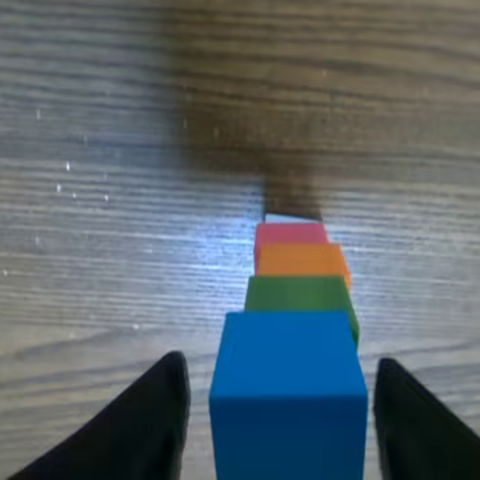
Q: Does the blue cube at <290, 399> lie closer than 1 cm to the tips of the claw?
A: no
